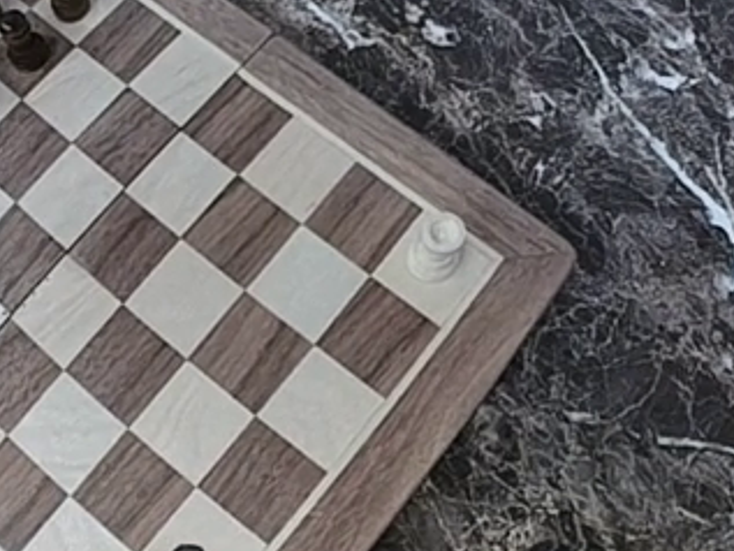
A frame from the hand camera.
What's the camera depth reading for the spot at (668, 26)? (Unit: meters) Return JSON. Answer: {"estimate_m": 0.345}
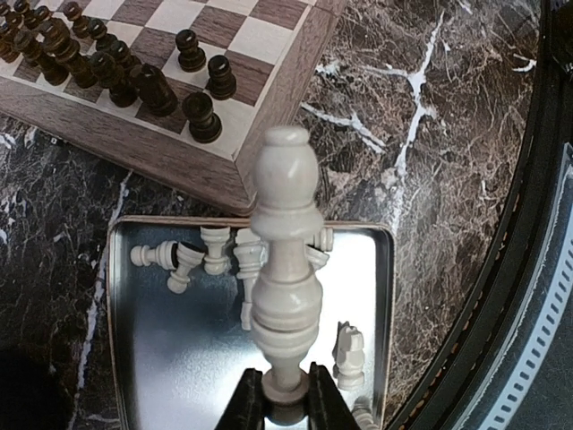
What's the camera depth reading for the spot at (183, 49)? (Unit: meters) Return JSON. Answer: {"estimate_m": 0.138}
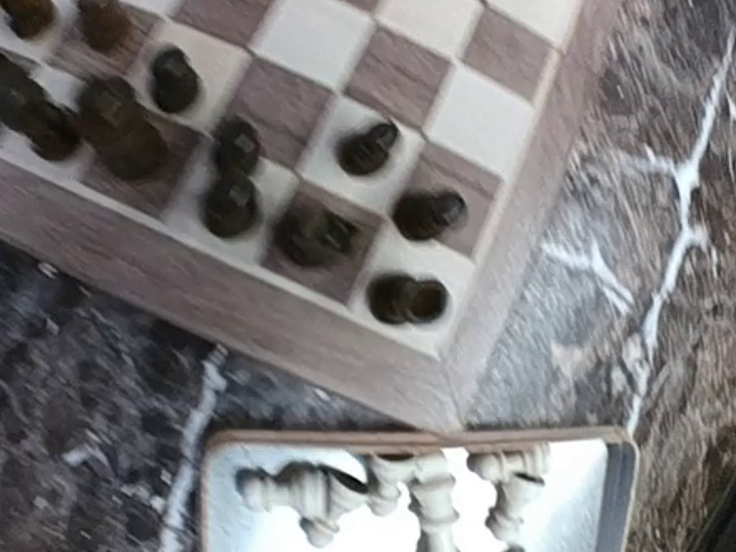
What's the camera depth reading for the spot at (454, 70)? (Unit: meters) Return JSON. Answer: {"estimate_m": 0.182}
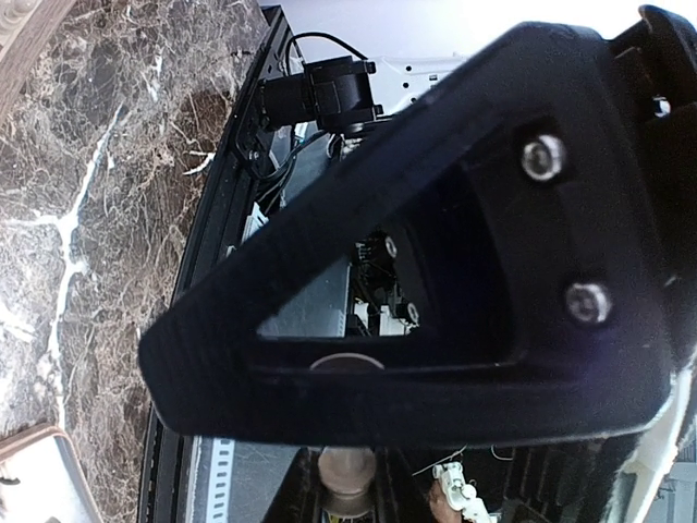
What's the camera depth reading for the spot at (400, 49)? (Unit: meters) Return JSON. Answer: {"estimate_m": 0.576}
